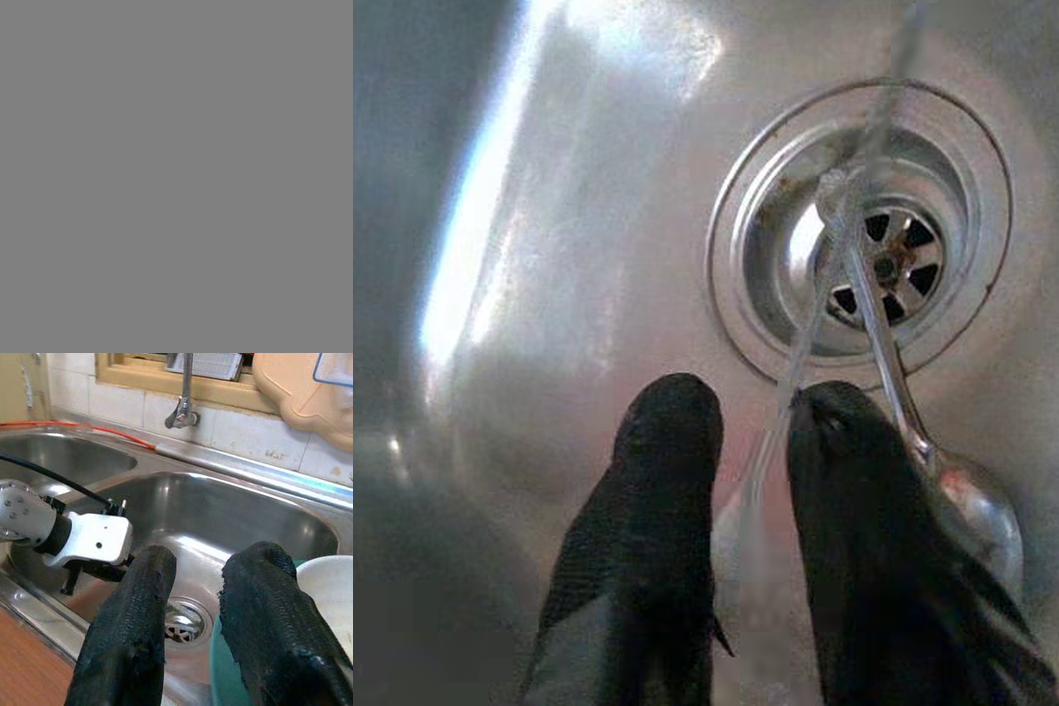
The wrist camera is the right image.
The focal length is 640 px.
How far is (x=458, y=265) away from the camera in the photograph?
279 millimetres

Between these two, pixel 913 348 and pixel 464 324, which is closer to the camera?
pixel 913 348

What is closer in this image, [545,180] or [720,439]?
[720,439]

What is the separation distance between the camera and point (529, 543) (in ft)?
0.798

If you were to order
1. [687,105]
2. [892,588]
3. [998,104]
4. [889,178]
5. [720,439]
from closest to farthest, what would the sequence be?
[892,588], [720,439], [998,104], [889,178], [687,105]

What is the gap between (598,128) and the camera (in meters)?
0.262

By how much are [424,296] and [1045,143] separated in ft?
0.793

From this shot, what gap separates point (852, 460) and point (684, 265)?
182 mm

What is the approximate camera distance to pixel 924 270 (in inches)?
7.92

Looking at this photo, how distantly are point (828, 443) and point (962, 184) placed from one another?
0.142 metres

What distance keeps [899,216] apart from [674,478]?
16.3 centimetres

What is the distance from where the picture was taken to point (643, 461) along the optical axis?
0.238 ft

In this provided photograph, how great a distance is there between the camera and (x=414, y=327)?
27.4 cm

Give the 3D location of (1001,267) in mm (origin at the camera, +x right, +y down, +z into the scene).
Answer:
(83, -24, 178)

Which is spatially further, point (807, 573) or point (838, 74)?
point (838, 74)

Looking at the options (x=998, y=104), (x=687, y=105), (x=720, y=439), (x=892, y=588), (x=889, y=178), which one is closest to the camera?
(x=892, y=588)

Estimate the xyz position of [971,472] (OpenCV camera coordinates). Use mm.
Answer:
(68, 31, 162)

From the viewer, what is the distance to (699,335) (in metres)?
0.243

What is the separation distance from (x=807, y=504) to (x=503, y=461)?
0.207m

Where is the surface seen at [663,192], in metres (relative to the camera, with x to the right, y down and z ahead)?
(-0.017, -0.063, 0.251)

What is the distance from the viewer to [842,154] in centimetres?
22.1

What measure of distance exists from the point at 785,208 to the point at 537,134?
4.66 inches

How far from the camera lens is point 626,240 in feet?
0.835
